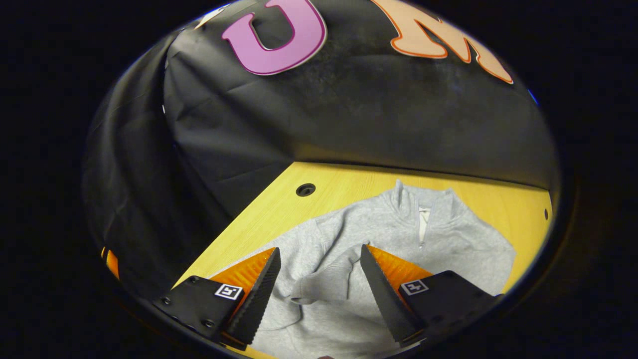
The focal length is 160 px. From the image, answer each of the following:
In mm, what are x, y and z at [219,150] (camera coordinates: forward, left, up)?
(495, 371, 137)

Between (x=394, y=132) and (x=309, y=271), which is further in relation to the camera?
(x=394, y=132)

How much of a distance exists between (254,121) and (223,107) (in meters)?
0.128

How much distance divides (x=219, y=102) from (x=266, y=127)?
19.5 cm

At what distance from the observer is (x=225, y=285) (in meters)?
0.062

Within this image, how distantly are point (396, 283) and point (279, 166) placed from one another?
533mm

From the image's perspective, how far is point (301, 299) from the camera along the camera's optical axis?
16.9 cm

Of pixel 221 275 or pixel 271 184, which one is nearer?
pixel 221 275

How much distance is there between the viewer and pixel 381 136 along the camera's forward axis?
0.350 metres

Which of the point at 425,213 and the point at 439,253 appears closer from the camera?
the point at 439,253

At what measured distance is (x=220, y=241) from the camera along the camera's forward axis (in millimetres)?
326

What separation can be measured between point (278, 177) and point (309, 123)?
244 mm

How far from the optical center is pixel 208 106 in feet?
1.214

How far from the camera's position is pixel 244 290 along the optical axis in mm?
67

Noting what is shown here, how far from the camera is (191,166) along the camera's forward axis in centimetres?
54.2

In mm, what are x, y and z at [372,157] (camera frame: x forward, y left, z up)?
(411, -141, 80)

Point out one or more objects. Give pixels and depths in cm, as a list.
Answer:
- yellow tabletop [349, 182]: 43.1 cm

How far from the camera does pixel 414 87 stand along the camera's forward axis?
0.744ft
